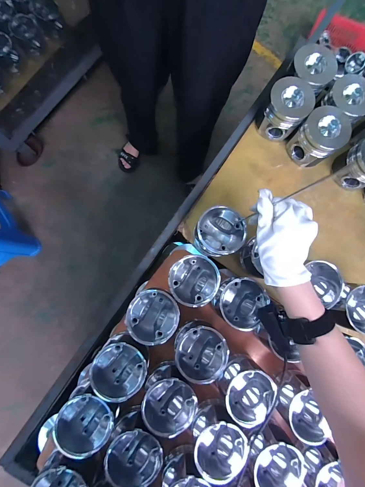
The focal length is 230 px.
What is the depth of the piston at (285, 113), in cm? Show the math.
Edges: (302, 79), (268, 140)
Real size ≈ 15.2 cm
Apparent size = √((302 − 268)² + (140 − 79)²) = 70 px
Distance from the camera = focal length × real size / apparent size = 230 × 15.2 / 70 = 49.9 cm
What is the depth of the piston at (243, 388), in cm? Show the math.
Edges: (223, 371), (269, 409)
Real size ≈ 11.3 cm
Apparent size = √((269 − 223)² + (409 − 371)²) = 60 px
Distance from the camera = focal length × real size / apparent size = 230 × 11.3 / 60 = 43.3 cm
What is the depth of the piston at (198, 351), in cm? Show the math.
Edges: (202, 324), (202, 385)
Real size ≈ 11.7 cm
Apparent size = 385 − 324 = 61 px
Distance from the camera = focal length × real size / apparent size = 230 × 11.7 / 61 = 44.1 cm
